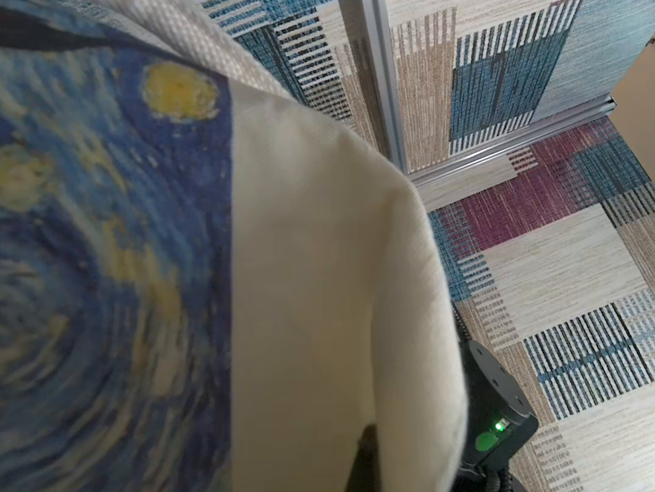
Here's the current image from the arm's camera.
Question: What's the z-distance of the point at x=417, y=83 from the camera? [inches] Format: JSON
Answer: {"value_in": 26.9}

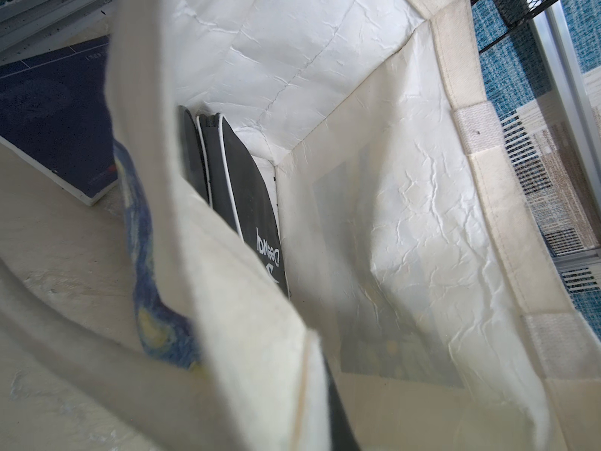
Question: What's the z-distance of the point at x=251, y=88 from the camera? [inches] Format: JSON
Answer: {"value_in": 8.9}

